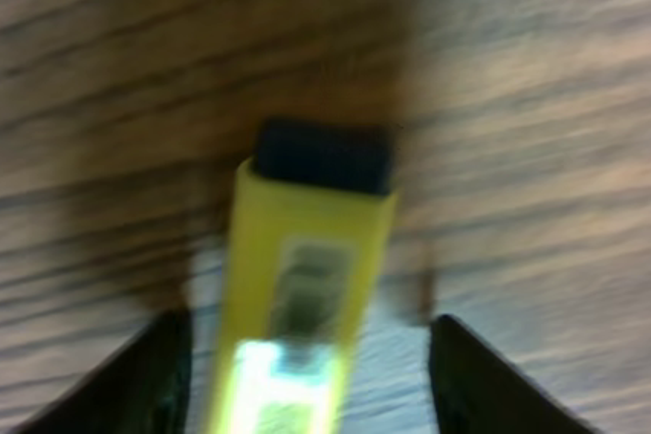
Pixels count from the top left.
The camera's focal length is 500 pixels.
**Move the jaws to point at the yellow highlighter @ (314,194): how far each way?
A) 0 centimetres to the right / 4 centimetres down B) 0 centimetres to the right / 4 centimetres up**
B)

**i need the depth for the yellow highlighter
A) 3 centimetres B) 5 centimetres C) 7 centimetres**
C)

